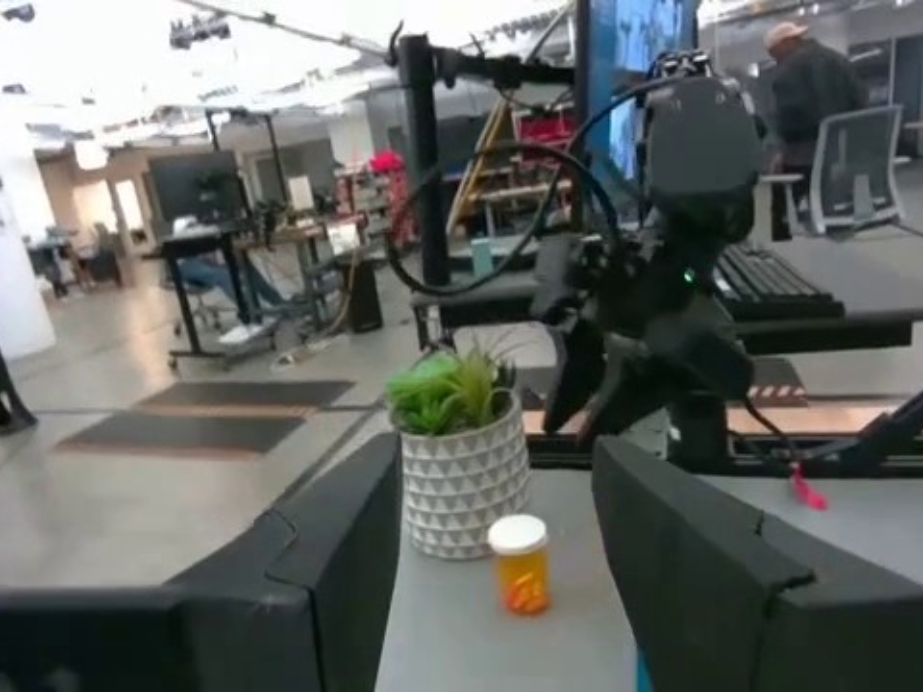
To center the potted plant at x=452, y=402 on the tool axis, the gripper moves 0.2 in left and 6.7 in down.
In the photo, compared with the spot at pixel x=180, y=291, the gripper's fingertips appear lower.
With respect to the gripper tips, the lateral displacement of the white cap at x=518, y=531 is 1.8 in right.
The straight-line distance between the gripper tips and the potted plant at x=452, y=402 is 16.8 in.
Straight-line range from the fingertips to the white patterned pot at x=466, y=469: 16.7 in.
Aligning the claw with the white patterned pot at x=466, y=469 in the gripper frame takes 0.3 in right and 8.6 in down.
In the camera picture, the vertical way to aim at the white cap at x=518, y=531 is down.
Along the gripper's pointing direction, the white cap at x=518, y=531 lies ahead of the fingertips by 11.9 in.
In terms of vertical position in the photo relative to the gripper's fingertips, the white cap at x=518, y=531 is further down.
